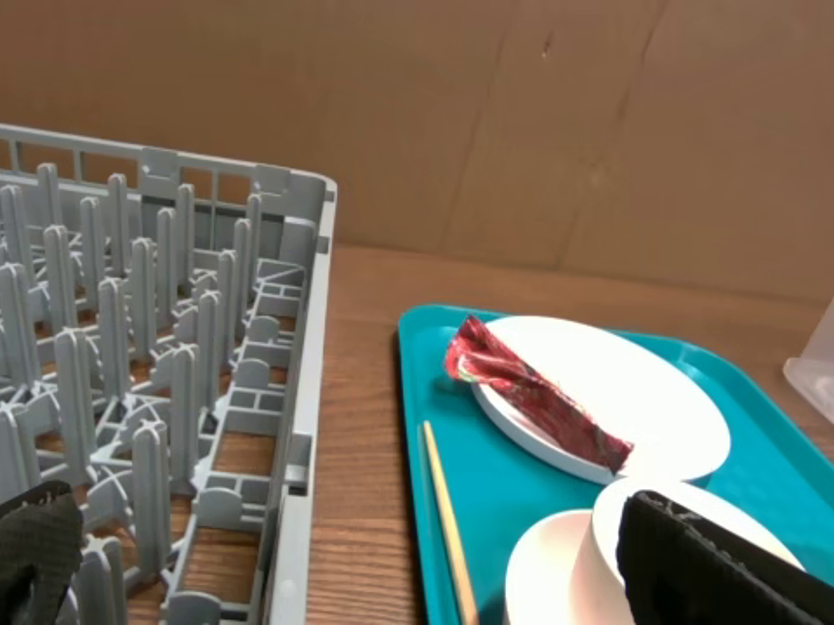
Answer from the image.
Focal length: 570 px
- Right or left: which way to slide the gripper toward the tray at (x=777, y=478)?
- Right.
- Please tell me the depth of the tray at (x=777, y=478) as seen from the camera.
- About 0.388 m.
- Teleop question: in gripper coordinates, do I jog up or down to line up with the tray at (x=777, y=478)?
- Down.
